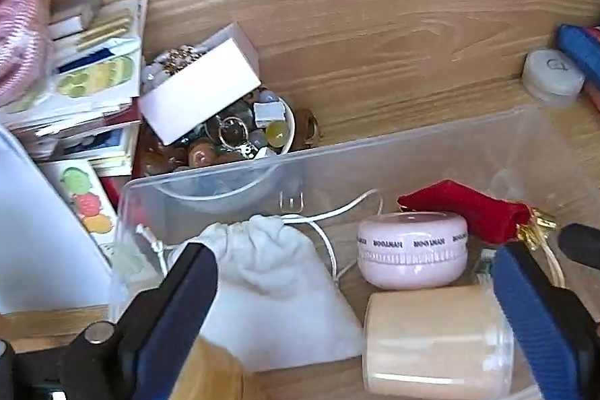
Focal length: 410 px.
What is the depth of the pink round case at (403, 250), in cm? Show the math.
Actual span ≈ 5.8 cm
Edges: (357, 252), (467, 249)
Span in the image = √((467 − 357)² + (252 − 249)²) = 110 px
Depth = focal length × actual span / span in the image = 410 × 5.8 / 110 = 21.6 cm
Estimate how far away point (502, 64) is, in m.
0.398
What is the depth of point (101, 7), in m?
0.230
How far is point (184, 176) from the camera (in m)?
0.218
